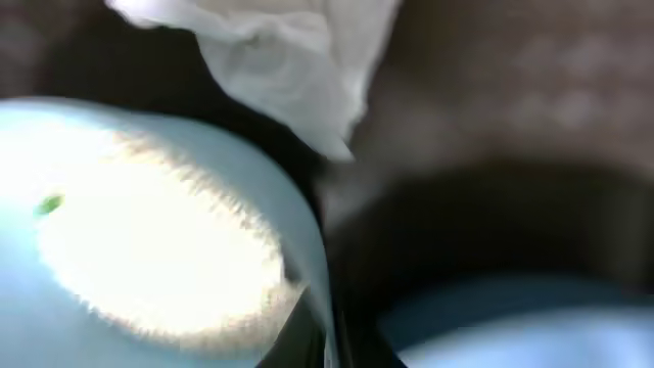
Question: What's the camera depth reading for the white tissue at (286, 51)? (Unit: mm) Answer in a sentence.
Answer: The z-distance from the camera to the white tissue at (286, 51) is 89 mm.

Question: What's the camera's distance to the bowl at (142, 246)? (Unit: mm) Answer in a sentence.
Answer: Looking through the camera, the bowl at (142, 246) is about 115 mm away.

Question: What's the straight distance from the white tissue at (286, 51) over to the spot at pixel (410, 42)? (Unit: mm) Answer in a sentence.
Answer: Measured in 3D, the distance from the white tissue at (286, 51) to the spot at pixel (410, 42) is 42 mm.

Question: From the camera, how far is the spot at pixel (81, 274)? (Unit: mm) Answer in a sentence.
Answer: Judging by eye, the spot at pixel (81, 274) is 118 mm from the camera.

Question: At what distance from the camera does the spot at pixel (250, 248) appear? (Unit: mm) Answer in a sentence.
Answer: The spot at pixel (250, 248) has a depth from the camera of 113 mm.

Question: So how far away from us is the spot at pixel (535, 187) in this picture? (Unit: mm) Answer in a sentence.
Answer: The distance between the lens and the spot at pixel (535, 187) is 122 mm.

